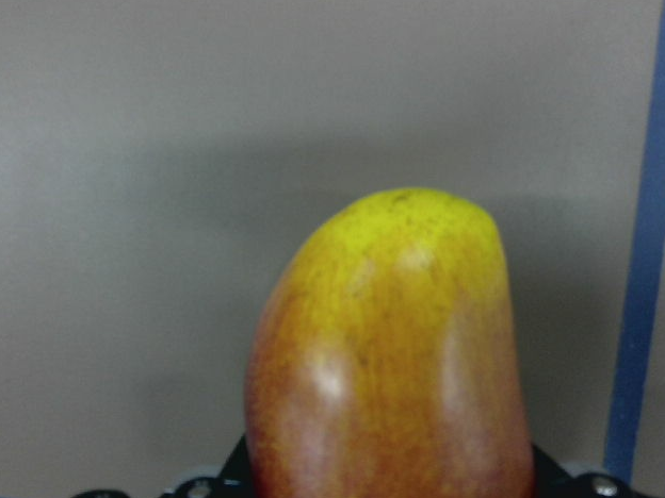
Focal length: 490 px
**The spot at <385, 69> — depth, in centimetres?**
Looks like 15.5 cm.

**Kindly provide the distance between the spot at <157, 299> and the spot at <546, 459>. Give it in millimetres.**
Roughly 129 mm in a straight line.

